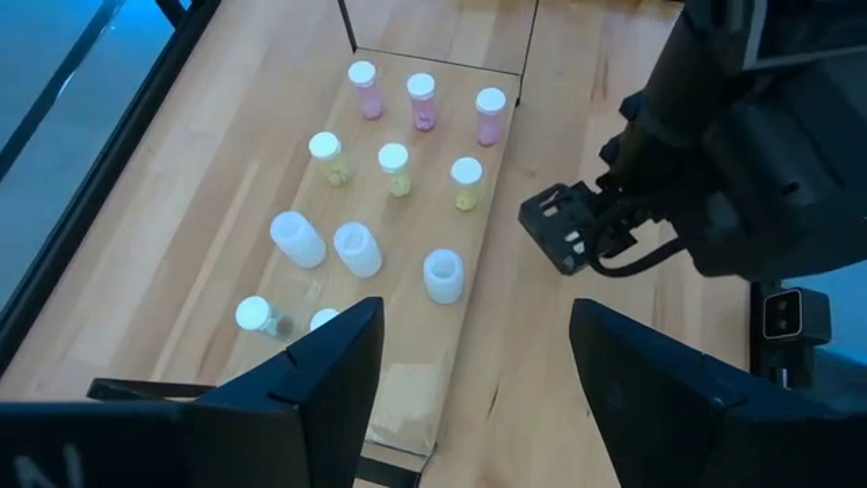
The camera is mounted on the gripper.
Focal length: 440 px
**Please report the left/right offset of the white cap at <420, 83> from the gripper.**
left: 0.028 m

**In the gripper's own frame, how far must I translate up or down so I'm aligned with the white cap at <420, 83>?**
up: 0.060 m

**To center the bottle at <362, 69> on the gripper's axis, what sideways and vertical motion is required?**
left: 0.085 m; up: 0.073 m

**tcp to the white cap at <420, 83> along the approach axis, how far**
0.352 m

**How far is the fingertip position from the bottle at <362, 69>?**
0.381 m

